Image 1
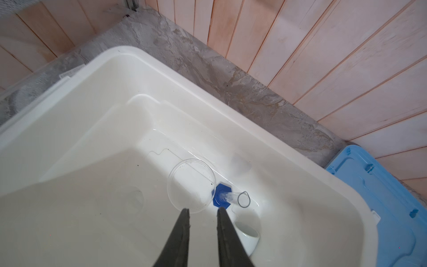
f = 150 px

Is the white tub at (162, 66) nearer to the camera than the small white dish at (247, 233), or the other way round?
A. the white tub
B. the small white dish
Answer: A
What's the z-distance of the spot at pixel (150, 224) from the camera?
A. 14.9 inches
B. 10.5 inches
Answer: B
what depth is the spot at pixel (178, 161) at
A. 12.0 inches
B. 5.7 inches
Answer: A
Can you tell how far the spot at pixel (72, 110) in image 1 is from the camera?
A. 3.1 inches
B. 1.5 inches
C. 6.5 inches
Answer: C
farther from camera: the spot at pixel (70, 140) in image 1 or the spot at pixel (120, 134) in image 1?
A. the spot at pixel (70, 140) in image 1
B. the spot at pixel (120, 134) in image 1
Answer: B
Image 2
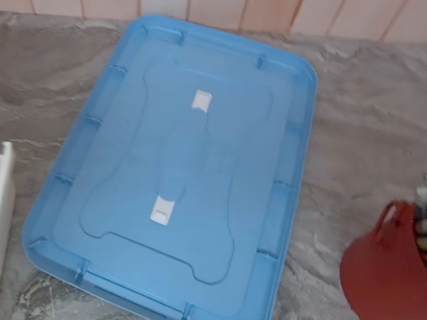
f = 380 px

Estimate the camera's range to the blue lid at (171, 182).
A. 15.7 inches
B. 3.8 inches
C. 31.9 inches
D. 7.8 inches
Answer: A
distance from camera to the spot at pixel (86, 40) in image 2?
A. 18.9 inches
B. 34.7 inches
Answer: A
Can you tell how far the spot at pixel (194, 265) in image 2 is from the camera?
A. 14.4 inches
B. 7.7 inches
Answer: A
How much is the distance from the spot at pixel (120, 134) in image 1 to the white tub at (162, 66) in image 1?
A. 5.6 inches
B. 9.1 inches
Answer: A
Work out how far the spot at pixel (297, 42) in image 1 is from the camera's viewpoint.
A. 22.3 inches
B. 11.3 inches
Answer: B
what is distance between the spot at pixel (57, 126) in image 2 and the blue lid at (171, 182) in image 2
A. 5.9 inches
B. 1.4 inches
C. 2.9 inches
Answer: A
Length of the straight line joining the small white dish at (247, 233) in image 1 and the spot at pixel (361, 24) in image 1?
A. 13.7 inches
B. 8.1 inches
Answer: A
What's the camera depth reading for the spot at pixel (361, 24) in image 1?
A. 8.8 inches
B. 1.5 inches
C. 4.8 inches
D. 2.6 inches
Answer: A
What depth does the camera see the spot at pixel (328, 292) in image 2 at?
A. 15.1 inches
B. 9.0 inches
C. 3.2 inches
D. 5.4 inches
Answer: A
